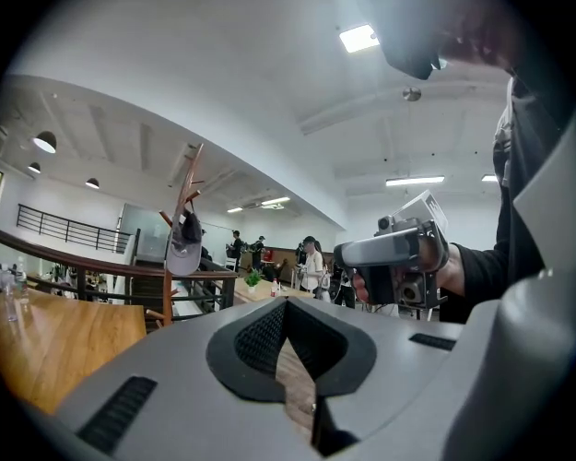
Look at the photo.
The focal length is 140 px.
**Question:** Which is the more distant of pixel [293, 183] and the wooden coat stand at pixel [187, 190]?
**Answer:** pixel [293, 183]

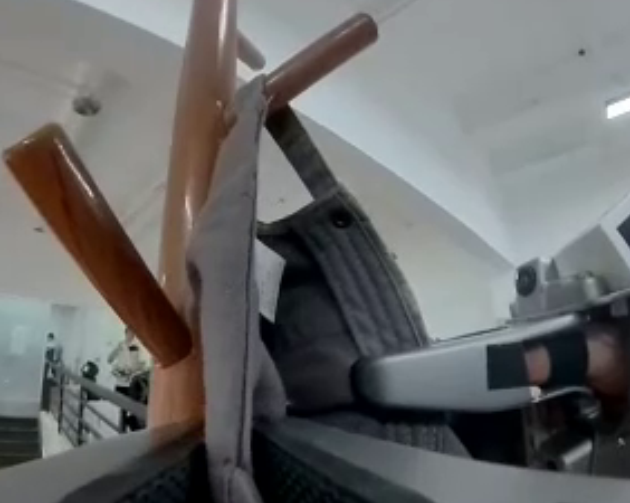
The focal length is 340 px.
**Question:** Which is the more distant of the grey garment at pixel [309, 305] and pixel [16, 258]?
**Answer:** pixel [16, 258]

